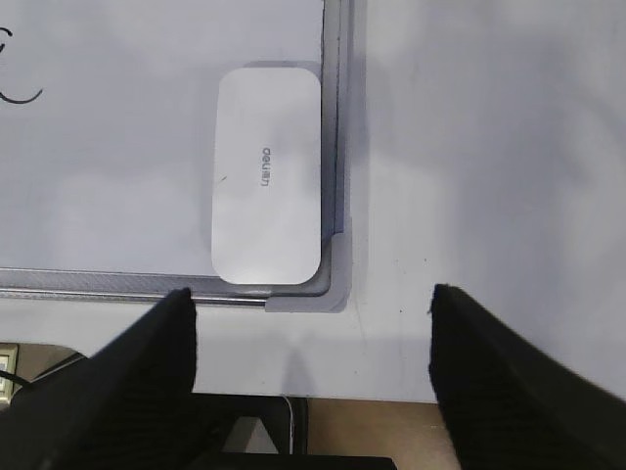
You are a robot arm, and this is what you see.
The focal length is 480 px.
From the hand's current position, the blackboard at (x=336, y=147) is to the right.
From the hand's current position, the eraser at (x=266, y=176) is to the left.
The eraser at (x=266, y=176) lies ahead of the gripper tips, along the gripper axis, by sixteen centimetres.
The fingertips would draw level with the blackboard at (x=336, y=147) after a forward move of nineteen centimetres.
